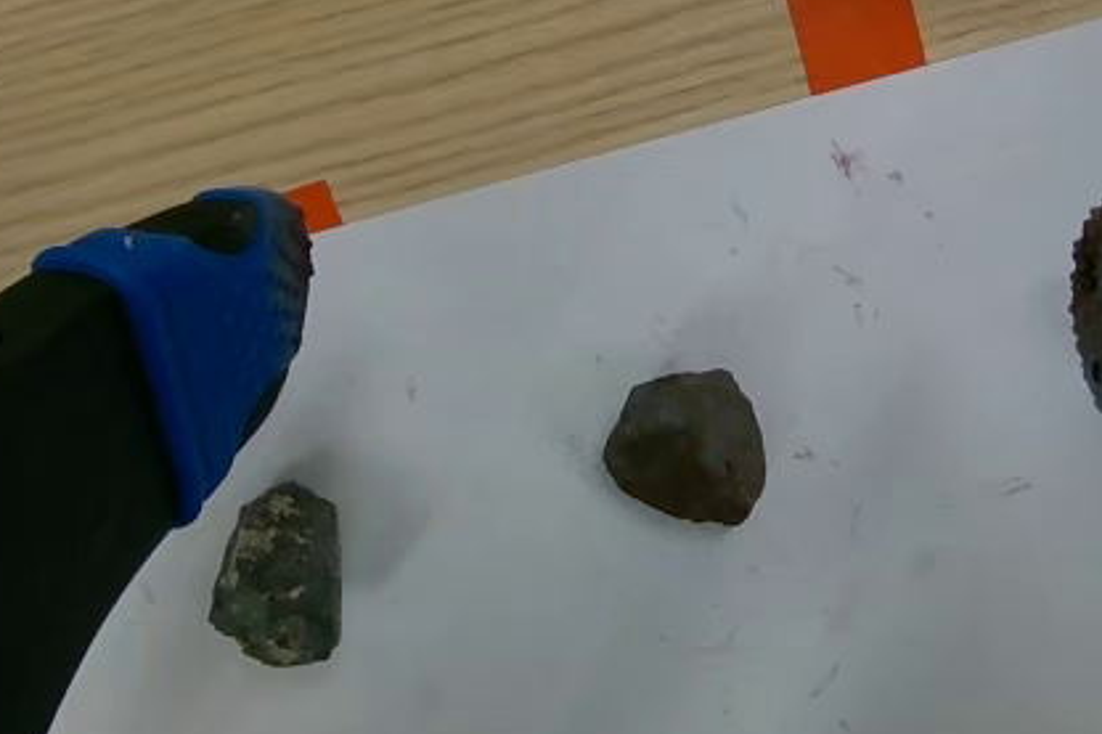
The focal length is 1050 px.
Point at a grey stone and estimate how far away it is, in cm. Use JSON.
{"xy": [274, 608], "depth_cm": 16.2}
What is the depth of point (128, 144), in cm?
17.6
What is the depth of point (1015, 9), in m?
0.172
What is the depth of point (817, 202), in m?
0.175
